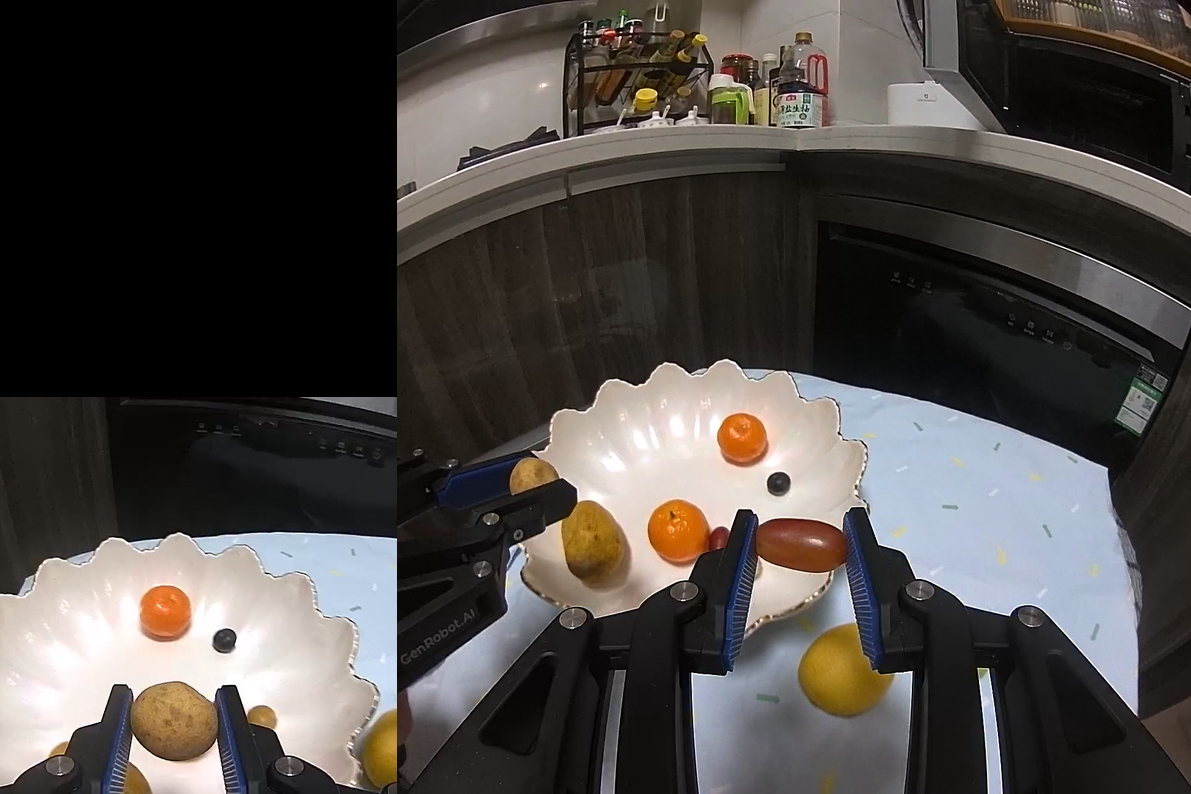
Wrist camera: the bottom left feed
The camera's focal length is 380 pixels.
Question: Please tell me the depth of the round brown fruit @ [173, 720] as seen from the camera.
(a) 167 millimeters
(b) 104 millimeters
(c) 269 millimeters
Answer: (b) 104 millimeters

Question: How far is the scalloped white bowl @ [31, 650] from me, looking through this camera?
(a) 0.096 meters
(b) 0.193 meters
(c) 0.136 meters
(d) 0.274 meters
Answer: (d) 0.274 meters

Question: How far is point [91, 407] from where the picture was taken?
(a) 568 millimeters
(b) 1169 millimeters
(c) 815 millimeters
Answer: (a) 568 millimeters

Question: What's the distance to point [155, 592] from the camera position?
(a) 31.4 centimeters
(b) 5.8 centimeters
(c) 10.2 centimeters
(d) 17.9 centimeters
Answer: (a) 31.4 centimeters

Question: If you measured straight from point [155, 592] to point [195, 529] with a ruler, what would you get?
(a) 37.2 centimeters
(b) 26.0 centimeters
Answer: (a) 37.2 centimeters

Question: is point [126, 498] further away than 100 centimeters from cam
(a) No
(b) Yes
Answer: (a) No

